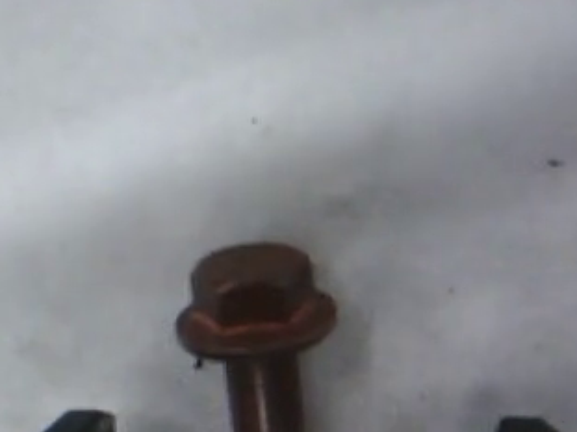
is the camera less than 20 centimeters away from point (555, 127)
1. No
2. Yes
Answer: 2
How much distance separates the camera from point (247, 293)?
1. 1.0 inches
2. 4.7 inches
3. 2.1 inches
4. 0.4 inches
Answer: 2
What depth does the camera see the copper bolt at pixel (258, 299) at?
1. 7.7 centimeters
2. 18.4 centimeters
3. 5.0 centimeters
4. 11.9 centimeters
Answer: 4
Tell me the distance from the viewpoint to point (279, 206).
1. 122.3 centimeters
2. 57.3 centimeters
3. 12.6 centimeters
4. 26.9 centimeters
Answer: 3
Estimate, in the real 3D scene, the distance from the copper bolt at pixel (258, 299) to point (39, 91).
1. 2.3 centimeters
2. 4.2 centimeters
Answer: 2
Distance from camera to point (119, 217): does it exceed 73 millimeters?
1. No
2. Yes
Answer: 2
